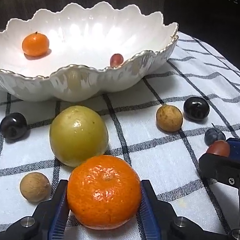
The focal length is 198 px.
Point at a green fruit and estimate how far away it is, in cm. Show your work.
Position in the image: (78, 135)
Endpoints: (51, 147), (104, 122)
Size in the image = √((104 − 51)² + (147 − 122)²) = 59 px
Real size ≈ 4.5 cm
Depth = focal length × real size ÷ size in the image = 198 × 4.5 ÷ 59 = 15.1 cm
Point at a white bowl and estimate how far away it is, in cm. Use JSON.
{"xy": [29, 83], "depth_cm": 15.6}
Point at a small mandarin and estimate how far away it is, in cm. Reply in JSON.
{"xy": [35, 44], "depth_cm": 27.6}
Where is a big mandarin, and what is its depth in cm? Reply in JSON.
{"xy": [104, 191], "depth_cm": 9.8}
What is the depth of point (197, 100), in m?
0.186
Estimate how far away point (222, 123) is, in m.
0.189
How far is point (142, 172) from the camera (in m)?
0.156
